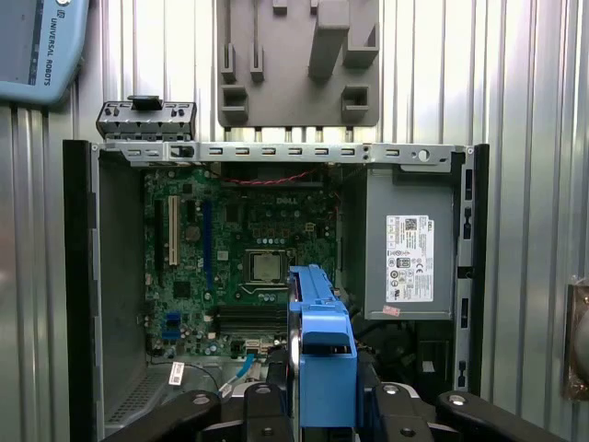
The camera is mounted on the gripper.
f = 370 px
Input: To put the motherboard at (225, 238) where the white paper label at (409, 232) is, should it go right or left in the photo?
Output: right
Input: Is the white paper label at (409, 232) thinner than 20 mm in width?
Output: nope
